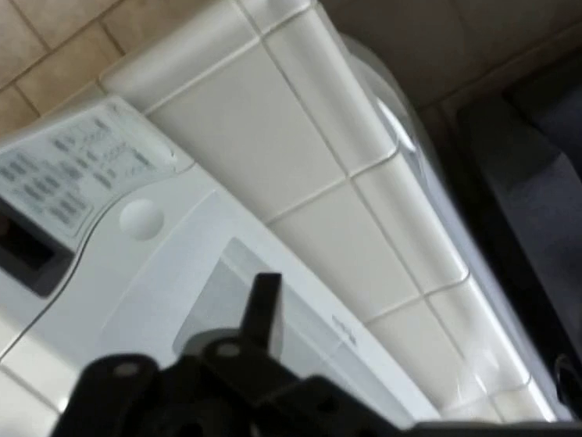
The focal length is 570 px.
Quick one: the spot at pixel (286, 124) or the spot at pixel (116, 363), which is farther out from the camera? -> spot at pixel (286, 124)
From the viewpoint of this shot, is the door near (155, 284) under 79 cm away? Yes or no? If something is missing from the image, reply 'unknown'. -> Yes
